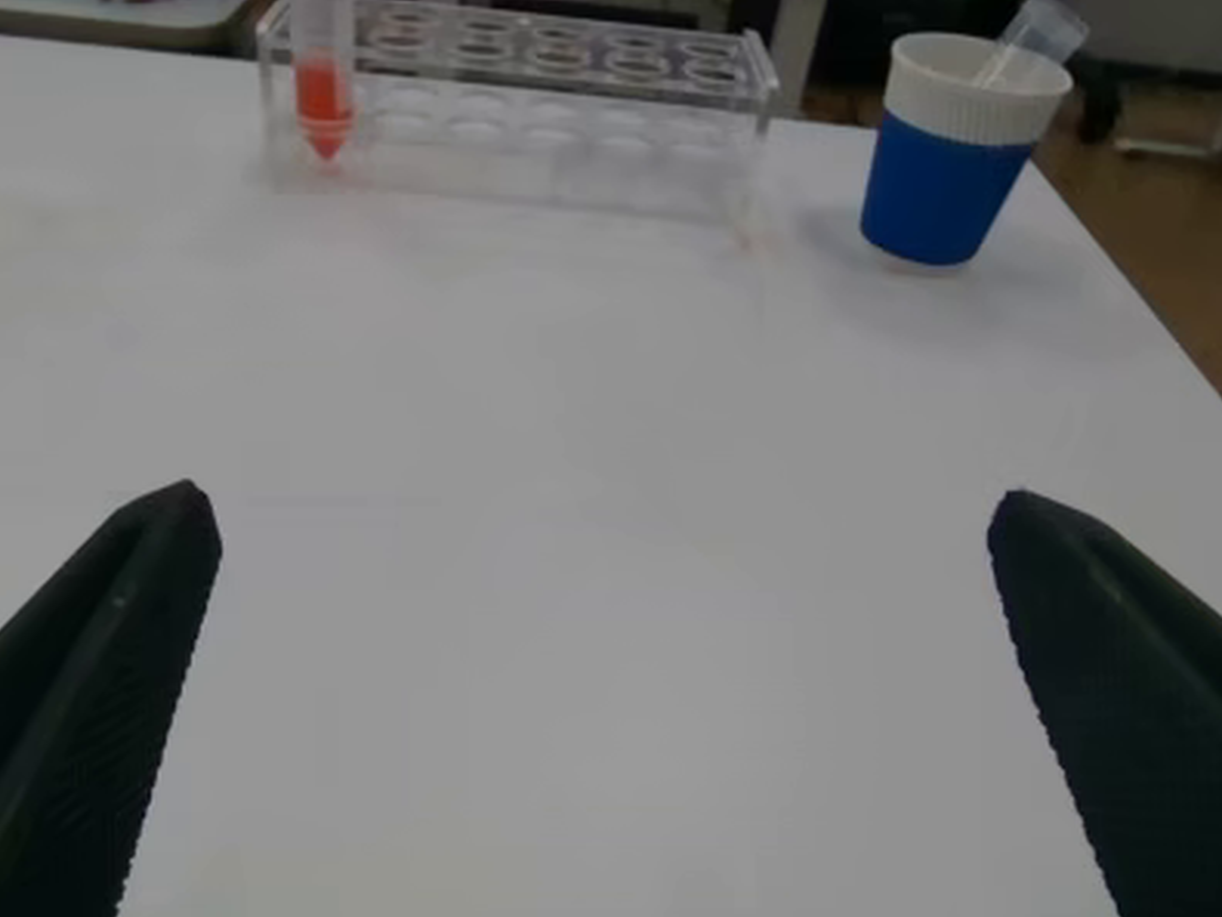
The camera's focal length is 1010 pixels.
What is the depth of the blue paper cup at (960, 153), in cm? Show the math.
True size ≈ 6.5 cm
Edge pixels: (876, 137), (1022, 165)
Size in the image = √((1022 − 876)² + (165 − 137)²) = 149 px
Depth = focal length × true size / size in the image = 1010 × 6.5 / 149 = 44.1 cm
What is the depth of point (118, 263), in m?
0.433
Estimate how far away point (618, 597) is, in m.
0.315
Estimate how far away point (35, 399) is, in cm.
36.0
